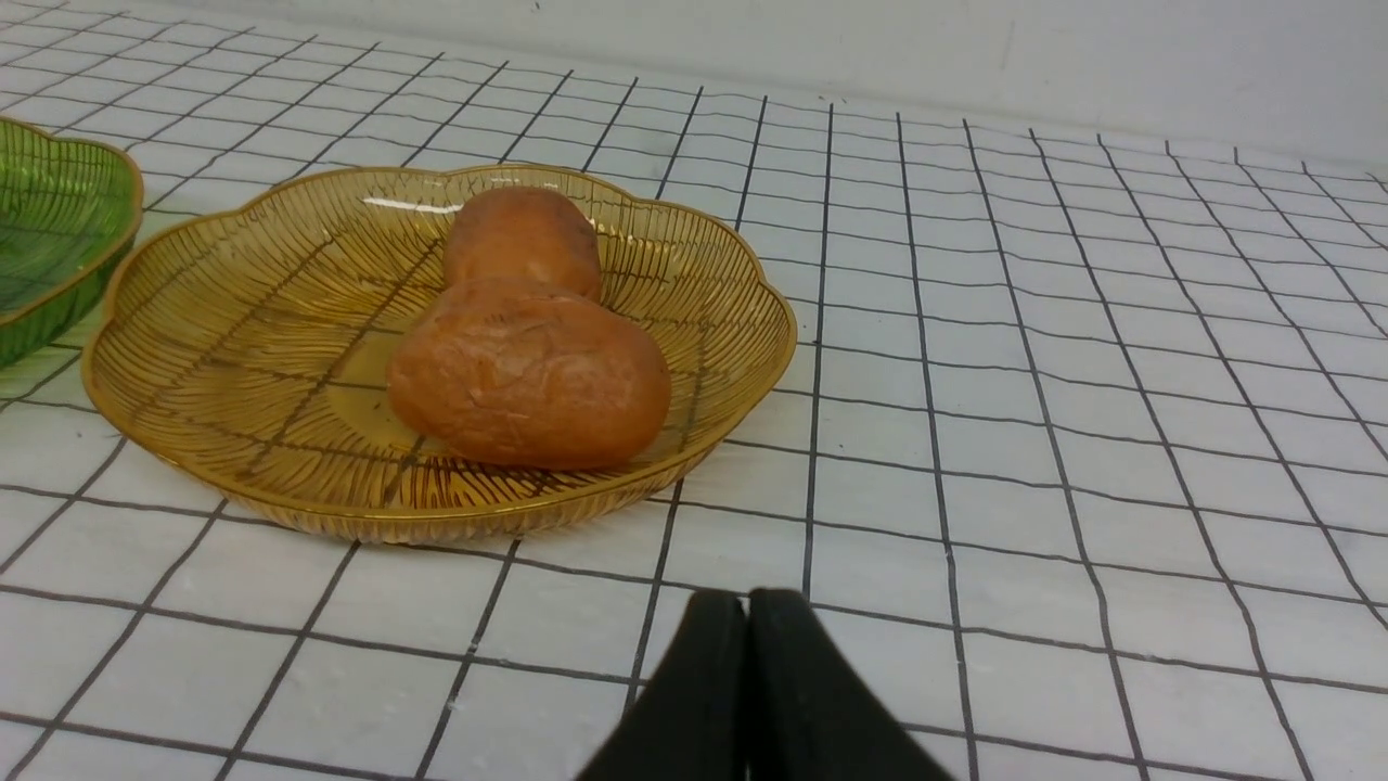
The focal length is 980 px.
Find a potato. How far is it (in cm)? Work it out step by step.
Pixel: (527, 375)
Opposite edges: (399, 344), (667, 411)
Span in the image = sqrt((667 - 399)**2 + (411 - 344)**2) = 276 px
Actual span ~ 9.2 cm
Distance = focal length * actual span / span in the image = 980 * 9.2 / 276 = 32.7 cm
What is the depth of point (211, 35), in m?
0.707
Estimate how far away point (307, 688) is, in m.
0.274
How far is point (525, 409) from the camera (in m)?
0.320
